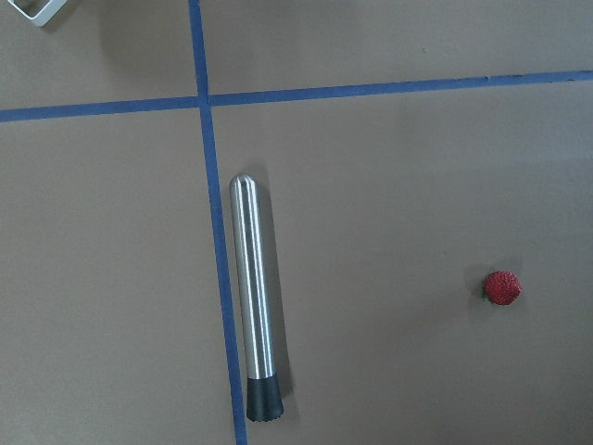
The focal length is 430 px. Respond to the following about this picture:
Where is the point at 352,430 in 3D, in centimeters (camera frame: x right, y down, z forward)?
(5.1, 19.0, 39.7)

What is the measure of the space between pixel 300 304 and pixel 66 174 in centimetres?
23.1

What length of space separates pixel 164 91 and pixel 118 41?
0.057 metres

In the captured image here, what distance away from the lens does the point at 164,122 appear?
37.5 centimetres

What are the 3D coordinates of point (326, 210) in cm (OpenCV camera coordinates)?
(2.7, -1.3, 39.3)

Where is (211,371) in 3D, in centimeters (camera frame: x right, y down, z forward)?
(-7.5, 12.9, 38.1)

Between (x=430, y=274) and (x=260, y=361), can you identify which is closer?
(x=260, y=361)

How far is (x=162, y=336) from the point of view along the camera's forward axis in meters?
0.376

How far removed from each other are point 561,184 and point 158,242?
1.263ft

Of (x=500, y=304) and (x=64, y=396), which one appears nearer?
(x=64, y=396)

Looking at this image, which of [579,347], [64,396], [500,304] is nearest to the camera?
[64,396]

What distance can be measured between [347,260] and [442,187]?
0.113 meters

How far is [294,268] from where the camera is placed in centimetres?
39.0

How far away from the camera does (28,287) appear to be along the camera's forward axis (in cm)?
36.2

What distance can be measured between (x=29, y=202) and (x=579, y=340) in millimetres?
526

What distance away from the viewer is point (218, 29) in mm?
380

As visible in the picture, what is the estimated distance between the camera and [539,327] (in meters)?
0.419

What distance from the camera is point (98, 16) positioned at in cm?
36.7

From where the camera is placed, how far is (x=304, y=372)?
39.1cm

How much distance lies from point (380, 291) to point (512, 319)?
0.445ft

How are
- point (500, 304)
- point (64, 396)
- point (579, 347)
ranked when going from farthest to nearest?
point (579, 347) → point (500, 304) → point (64, 396)

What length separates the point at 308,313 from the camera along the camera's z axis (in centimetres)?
39.2

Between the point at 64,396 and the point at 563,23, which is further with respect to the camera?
the point at 563,23
